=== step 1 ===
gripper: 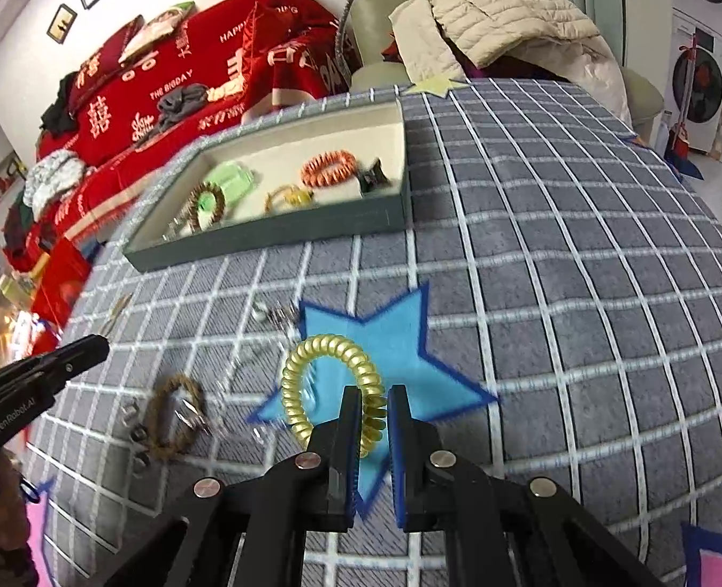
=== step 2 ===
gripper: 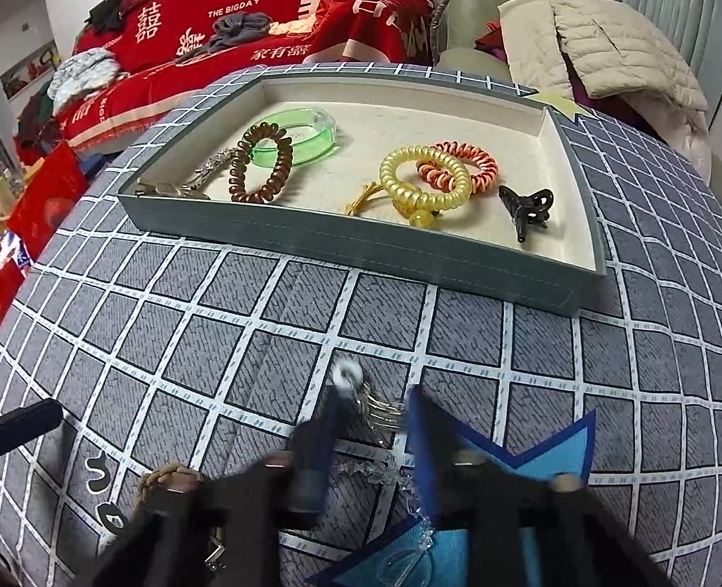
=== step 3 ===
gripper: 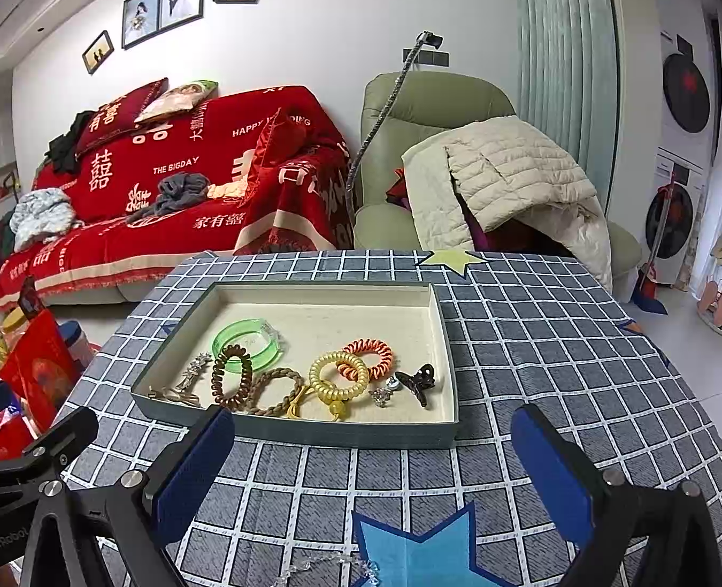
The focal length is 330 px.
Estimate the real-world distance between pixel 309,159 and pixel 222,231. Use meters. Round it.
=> 0.41 metres
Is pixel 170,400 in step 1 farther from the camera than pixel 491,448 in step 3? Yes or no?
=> no
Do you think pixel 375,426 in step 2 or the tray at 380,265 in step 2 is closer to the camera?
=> pixel 375,426 in step 2
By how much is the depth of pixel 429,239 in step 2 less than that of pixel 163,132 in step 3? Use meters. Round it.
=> 1.32 metres
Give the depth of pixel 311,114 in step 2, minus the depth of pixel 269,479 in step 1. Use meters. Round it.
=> 0.18 metres
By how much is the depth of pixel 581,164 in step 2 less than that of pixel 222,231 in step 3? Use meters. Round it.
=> 0.85 metres
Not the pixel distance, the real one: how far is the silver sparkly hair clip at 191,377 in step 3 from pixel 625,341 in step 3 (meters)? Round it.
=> 0.53 metres
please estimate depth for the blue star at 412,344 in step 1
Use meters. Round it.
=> 0.18 metres
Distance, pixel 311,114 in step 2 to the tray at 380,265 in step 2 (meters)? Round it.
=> 0.17 metres
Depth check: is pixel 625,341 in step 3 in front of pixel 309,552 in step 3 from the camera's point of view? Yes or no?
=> no
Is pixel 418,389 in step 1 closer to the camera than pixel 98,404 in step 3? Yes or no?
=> yes
